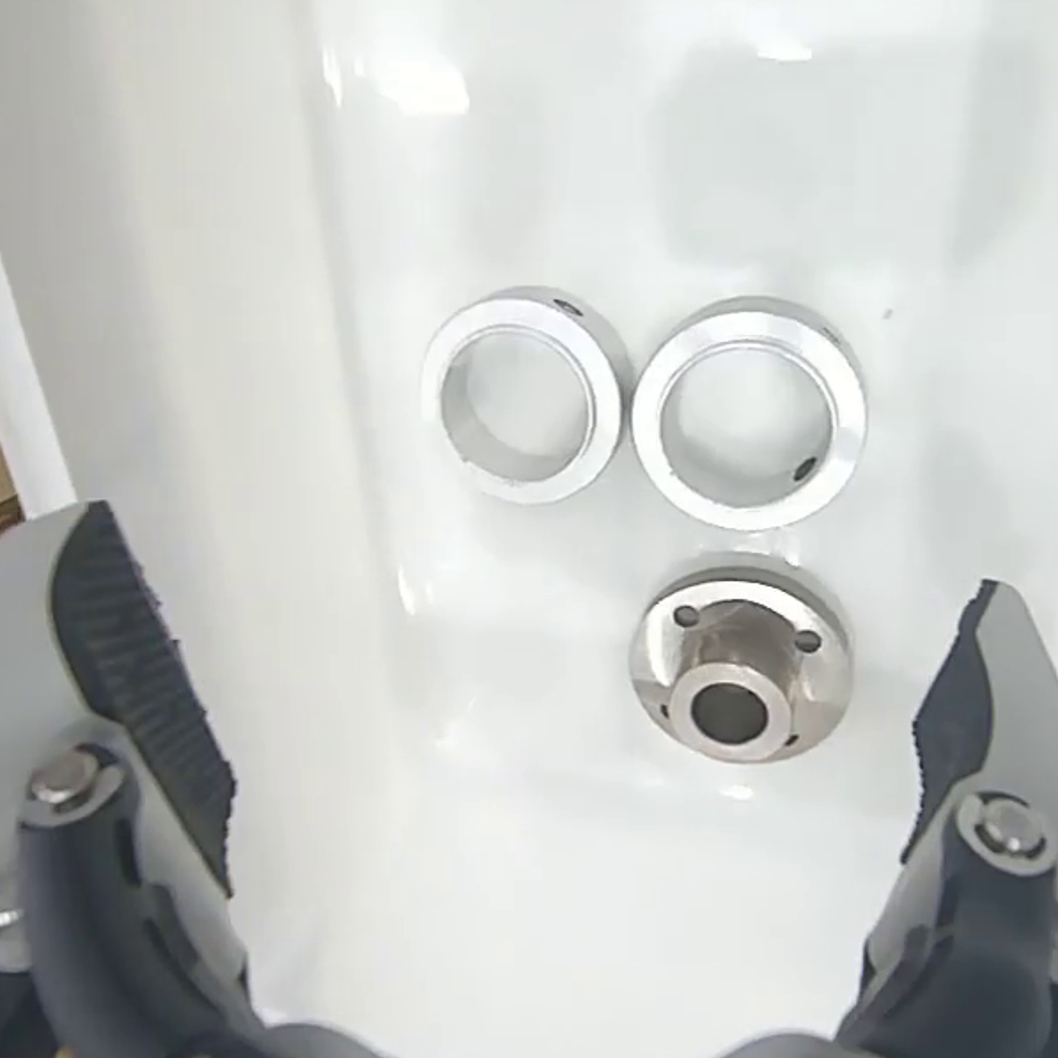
[request] what depth is the flanged metal hub @ (745, 677) at
Answer in centimeters. Just the number.
[reply] 19.7
[request] Jaw opening for the flanged metal hub @ (745, 677) (centimeters)? Just the number.
[reply] 5.7
